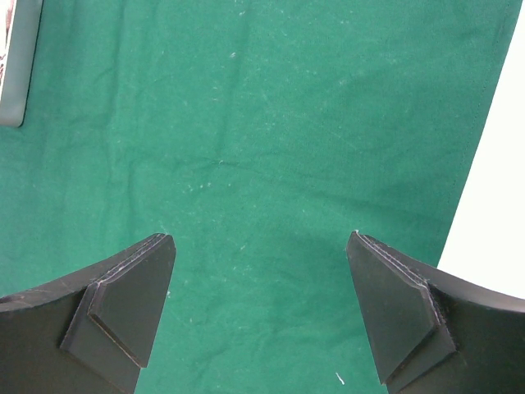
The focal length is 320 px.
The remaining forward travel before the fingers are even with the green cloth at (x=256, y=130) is 153 millimeters.
